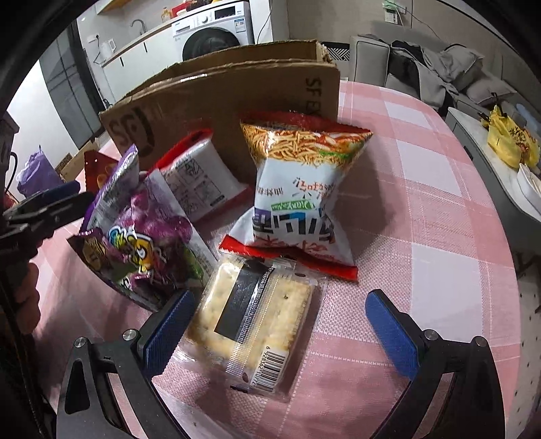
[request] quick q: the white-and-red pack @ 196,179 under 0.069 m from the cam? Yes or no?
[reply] No.
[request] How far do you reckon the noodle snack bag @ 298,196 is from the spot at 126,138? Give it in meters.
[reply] About 0.180 m.
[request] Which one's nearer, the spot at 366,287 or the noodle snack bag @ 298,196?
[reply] The noodle snack bag @ 298,196.
